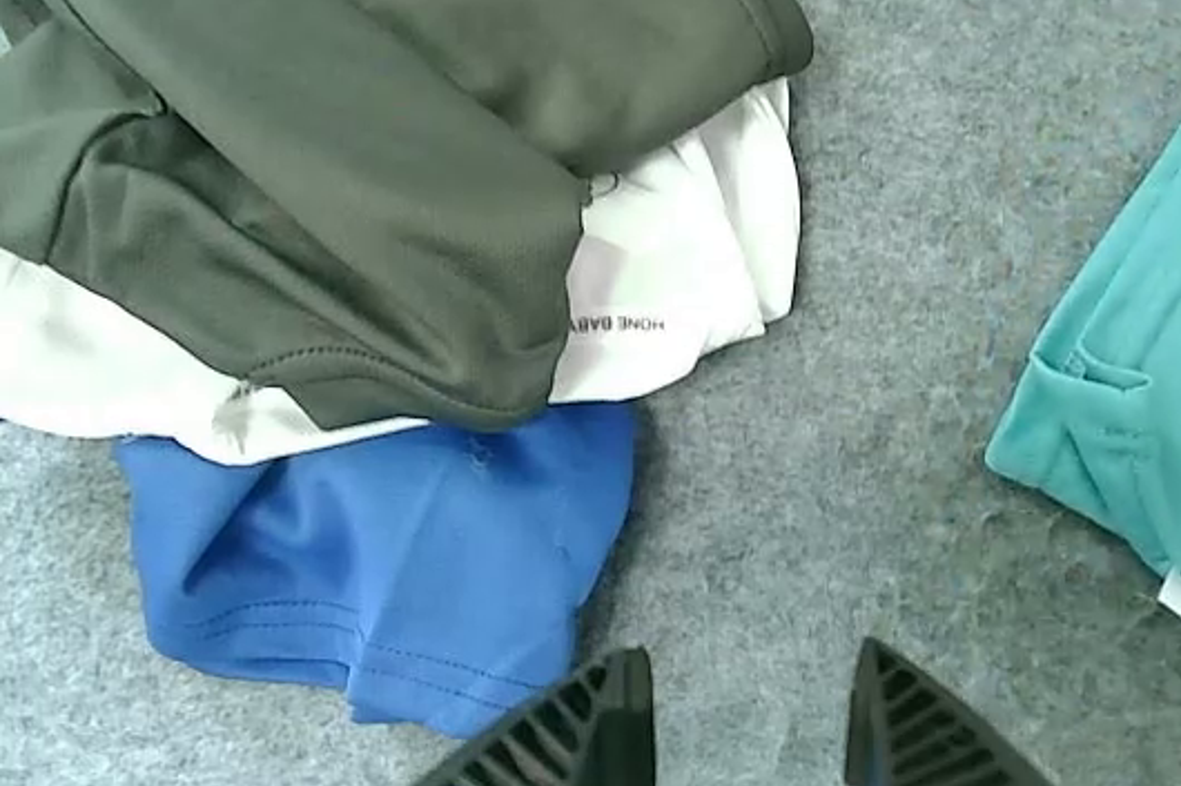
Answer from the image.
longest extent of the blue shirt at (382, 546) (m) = 0.121
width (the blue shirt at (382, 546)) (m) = 0.071
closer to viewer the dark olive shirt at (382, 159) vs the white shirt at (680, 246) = dark olive shirt
